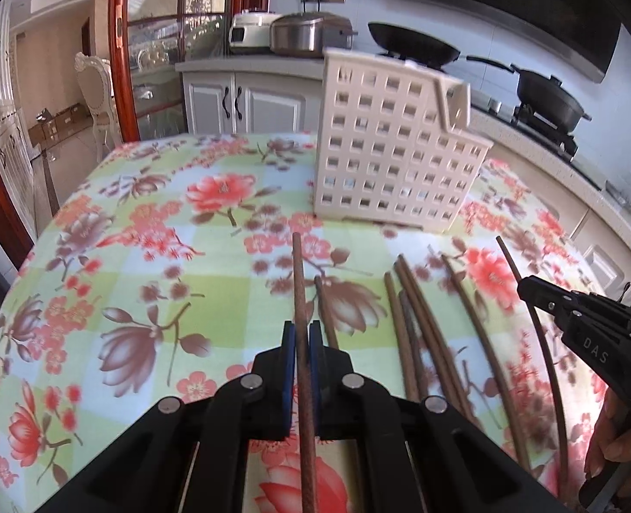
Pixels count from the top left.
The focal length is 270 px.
camera range to the spot at pixel column 82, row 242 (cm) = 19.5
camera range to the spot at pixel column 205, row 382 (cm) = 13.4
how much farther the spot at pixel column 395, row 250 is than the spot at pixel column 395, row 320 (cm) = 5.2
the spot at pixel column 305, row 38 camera depth (cm) = 73.7
